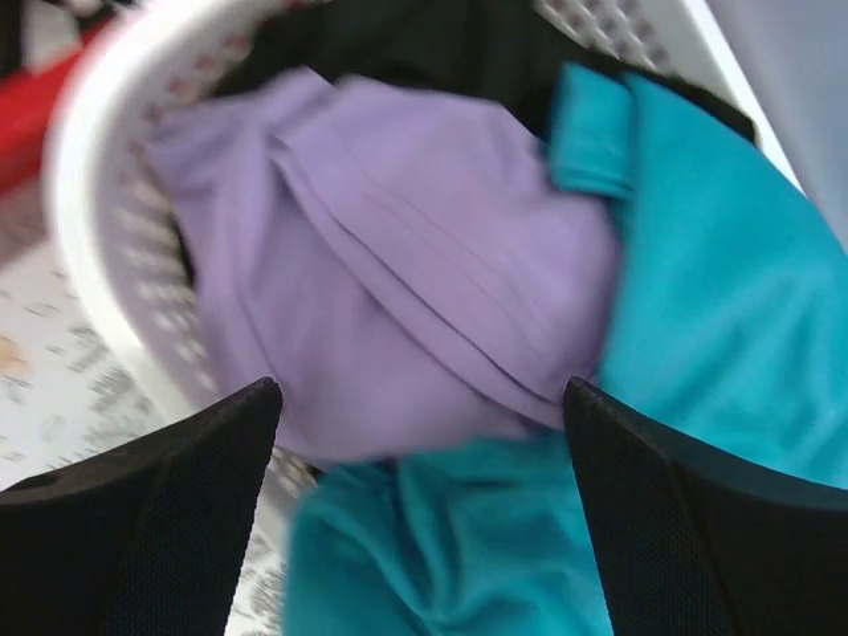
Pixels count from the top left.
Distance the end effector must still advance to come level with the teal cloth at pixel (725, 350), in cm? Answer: 1.4 cm along the approach axis.
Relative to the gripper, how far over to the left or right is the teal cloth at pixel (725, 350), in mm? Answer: Roughly 93 mm to the right for the teal cloth at pixel (725, 350).
